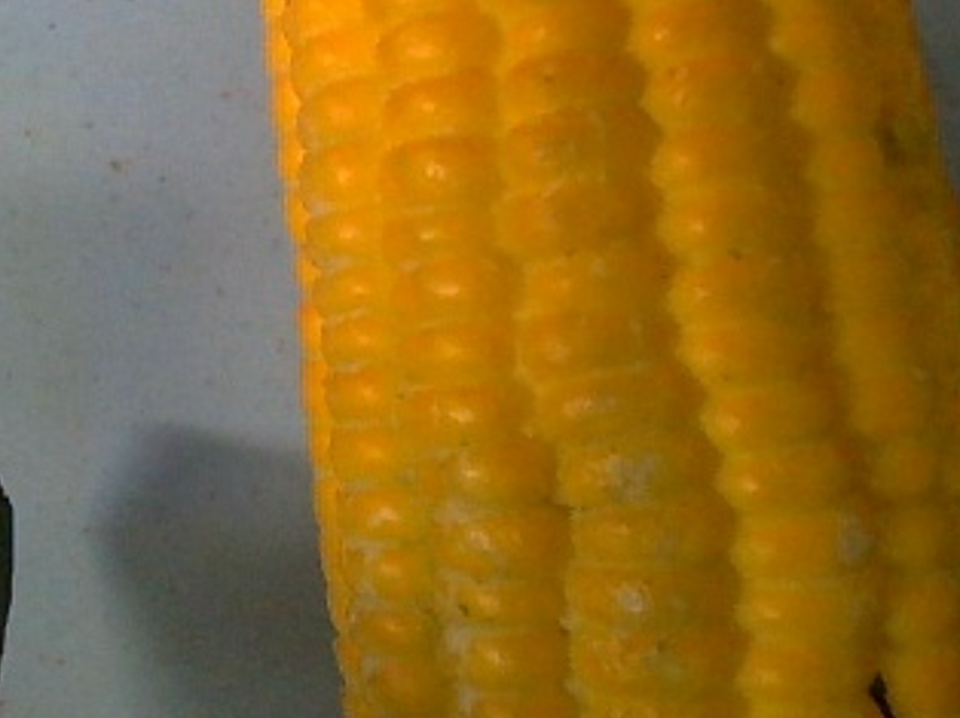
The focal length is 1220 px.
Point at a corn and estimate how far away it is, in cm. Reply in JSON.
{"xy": [649, 429], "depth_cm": 7.2}
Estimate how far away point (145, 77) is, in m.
0.121
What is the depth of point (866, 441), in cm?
7.3
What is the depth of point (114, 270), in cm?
11.8
